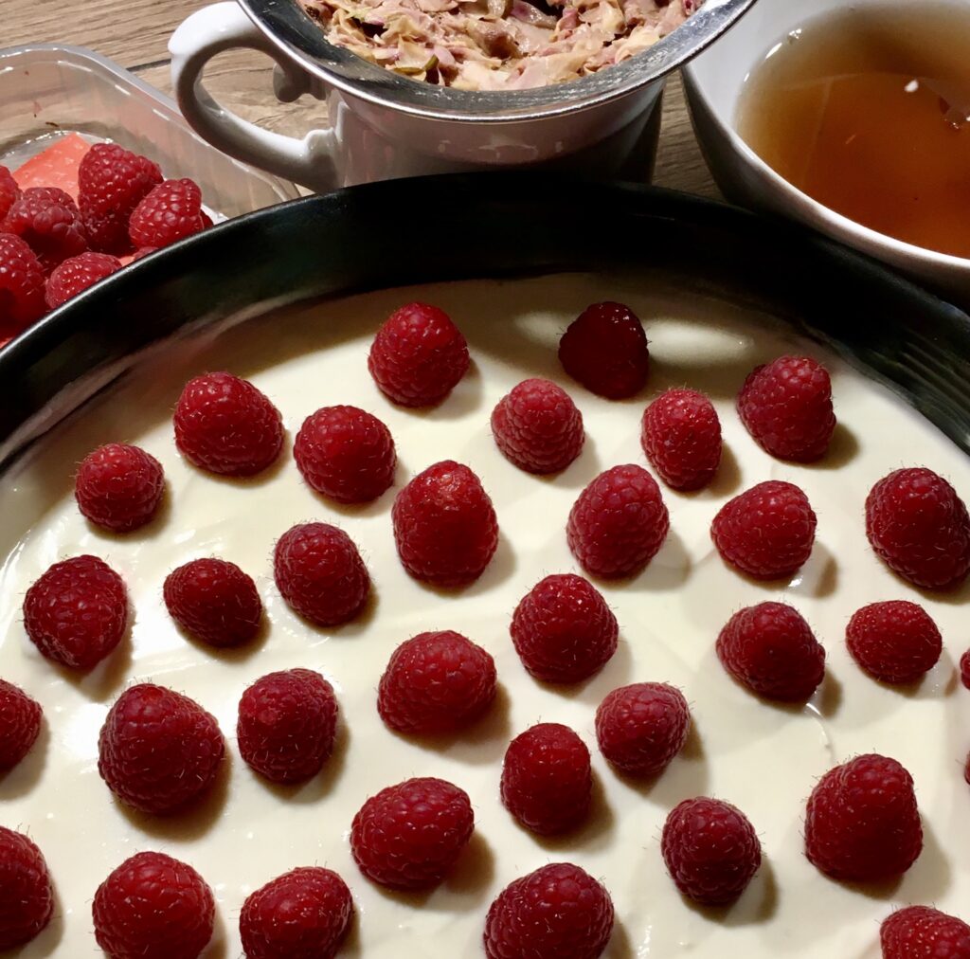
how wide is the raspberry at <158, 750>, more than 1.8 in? No
